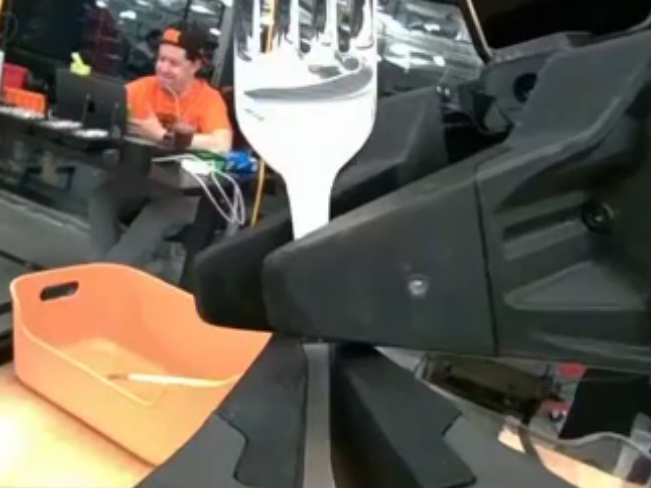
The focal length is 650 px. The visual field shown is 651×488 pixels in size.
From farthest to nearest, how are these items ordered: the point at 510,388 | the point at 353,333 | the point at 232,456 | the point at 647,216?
the point at 510,388
the point at 647,216
the point at 353,333
the point at 232,456

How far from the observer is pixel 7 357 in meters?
0.52

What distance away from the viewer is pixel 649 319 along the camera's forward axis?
0.397ft

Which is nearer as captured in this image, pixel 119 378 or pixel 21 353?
pixel 21 353

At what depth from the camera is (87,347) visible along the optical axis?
0.58m

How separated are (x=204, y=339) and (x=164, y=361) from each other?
4.9 cm

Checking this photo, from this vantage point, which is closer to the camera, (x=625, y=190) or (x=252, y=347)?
(x=625, y=190)

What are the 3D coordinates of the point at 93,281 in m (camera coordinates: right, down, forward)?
(-0.216, 0.035, 0.584)

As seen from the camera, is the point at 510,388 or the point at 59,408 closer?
the point at 59,408

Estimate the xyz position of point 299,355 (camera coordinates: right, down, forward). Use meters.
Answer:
(-0.004, 0.016, 0.095)

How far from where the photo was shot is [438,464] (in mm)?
65

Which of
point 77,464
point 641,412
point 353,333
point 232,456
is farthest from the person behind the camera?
point 641,412

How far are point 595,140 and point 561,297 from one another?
27mm

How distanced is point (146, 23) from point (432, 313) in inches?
146.31

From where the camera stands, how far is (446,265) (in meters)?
0.10

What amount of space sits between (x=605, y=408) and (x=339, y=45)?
89.1cm

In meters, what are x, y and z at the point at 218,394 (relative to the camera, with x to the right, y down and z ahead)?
(-0.075, 0.104, 0.446)

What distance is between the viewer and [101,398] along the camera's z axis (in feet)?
1.54

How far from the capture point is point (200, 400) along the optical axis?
1.465ft

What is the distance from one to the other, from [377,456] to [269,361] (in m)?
0.02

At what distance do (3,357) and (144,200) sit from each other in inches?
90.76

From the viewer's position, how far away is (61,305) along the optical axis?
21.78 inches

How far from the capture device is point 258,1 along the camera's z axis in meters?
0.11
